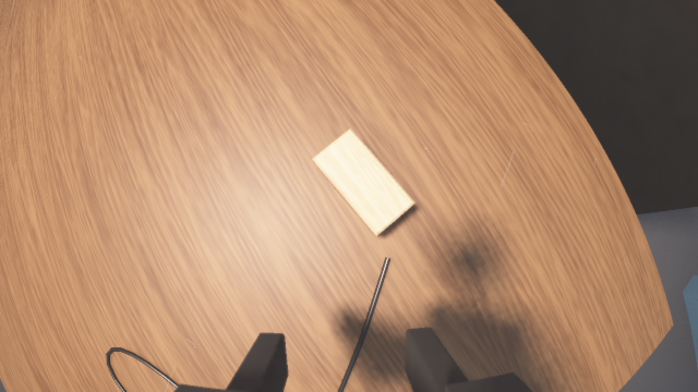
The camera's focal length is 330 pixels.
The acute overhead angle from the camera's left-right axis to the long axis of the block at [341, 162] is 50°.
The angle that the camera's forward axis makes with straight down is 7°.
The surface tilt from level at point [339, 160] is 0°.
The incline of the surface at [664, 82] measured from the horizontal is 90°.
